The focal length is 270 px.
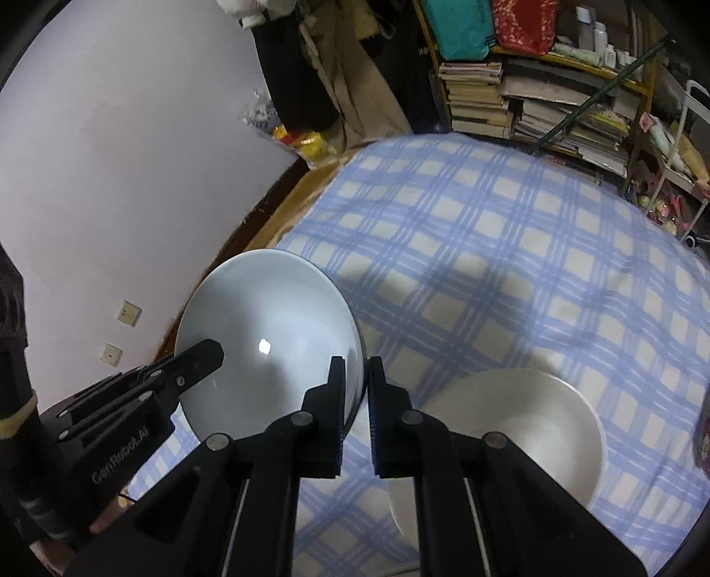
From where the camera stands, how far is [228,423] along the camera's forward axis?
13.4cm

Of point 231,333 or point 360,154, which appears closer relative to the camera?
point 231,333

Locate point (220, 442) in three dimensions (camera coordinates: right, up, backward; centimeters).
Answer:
(-3.8, -4.2, -6.2)

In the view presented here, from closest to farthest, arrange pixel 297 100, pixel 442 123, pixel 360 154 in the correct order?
pixel 360 154, pixel 297 100, pixel 442 123

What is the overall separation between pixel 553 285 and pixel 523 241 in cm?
5.3

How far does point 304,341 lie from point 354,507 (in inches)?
6.21

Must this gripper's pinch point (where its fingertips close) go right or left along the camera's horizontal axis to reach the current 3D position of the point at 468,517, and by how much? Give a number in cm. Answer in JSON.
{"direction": "right", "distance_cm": 2.3}

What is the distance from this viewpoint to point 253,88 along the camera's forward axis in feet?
2.500

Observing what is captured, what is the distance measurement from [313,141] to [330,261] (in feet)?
2.531

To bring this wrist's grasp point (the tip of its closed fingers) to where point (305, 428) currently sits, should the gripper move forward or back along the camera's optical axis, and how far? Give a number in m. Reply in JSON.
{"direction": "back", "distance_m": 0.057}

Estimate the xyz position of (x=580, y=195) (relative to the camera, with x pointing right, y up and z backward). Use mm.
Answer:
(258, 114, -217)

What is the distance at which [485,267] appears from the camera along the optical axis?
0.228 metres

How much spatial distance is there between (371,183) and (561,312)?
0.909ft

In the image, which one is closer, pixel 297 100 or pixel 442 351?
pixel 442 351

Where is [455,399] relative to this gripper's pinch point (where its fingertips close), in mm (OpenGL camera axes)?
(60, -26, -18)

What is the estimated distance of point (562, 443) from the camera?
0.450 feet

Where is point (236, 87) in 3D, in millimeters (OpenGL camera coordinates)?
(-428, 756, -719)

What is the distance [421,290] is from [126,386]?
0.237m

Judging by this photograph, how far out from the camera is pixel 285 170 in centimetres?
108.2

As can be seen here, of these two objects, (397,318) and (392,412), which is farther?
(397,318)

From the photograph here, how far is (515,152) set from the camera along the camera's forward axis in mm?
294

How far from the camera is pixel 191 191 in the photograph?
82.5 centimetres

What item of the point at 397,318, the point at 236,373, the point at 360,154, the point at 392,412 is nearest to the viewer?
the point at 392,412

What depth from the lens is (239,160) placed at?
0.906 meters

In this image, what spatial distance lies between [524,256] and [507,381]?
13.7 centimetres

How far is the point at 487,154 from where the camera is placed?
29.3cm

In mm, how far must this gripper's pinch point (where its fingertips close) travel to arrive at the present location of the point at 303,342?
43
